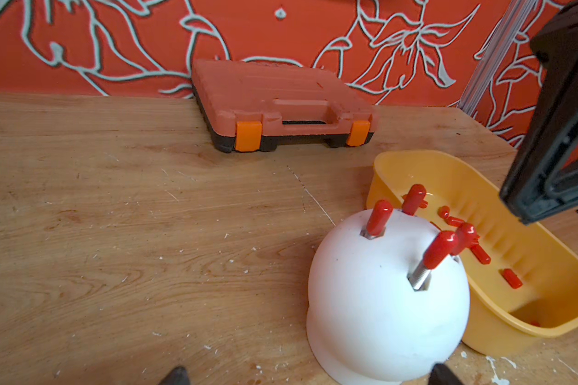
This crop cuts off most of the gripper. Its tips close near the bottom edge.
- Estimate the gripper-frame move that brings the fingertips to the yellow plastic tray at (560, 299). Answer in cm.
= 27 right, 15 down, 19 forward
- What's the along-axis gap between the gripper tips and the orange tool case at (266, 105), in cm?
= 38
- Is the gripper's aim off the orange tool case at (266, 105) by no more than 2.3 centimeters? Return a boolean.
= false
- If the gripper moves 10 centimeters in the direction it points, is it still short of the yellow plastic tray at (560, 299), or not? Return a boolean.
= true
